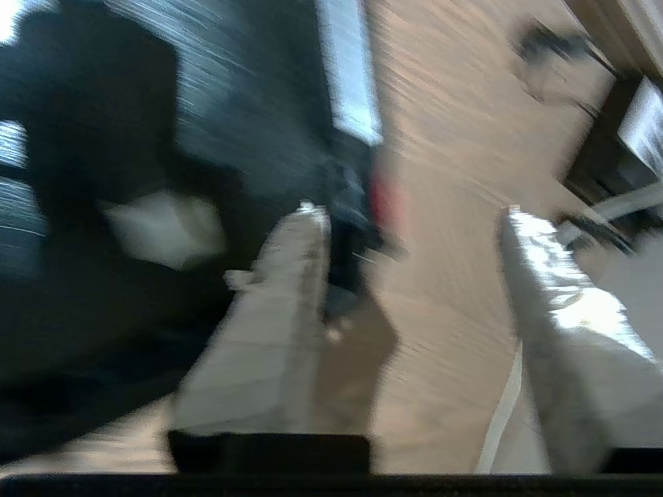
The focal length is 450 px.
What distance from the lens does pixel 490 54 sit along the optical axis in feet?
1.497

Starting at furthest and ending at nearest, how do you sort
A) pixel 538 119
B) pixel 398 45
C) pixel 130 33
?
pixel 538 119 → pixel 398 45 → pixel 130 33

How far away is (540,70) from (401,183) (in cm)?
22.8

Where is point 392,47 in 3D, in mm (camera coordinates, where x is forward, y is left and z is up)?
(401, -56, 182)

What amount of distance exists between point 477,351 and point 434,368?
77 mm

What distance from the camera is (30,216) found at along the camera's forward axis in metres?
0.291

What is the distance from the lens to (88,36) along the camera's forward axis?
283 mm

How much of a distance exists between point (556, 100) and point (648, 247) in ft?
1.000

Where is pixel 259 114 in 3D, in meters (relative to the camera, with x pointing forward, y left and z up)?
(0.333, 0.052, 0.098)

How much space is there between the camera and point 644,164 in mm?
549

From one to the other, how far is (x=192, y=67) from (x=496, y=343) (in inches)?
19.89

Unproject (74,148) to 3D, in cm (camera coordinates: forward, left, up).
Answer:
(29.4, 16.0, 6.3)

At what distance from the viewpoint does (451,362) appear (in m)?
0.562

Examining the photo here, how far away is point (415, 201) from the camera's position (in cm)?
46.1

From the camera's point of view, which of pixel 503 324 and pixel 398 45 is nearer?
pixel 398 45

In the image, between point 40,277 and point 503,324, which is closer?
point 40,277

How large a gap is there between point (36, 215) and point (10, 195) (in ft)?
0.056

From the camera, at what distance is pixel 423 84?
42.8 centimetres

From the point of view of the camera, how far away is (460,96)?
45.4 centimetres

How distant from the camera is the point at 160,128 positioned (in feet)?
1.026

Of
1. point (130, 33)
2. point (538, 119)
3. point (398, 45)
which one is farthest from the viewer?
point (538, 119)

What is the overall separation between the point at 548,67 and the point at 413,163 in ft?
0.716

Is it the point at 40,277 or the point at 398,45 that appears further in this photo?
the point at 398,45
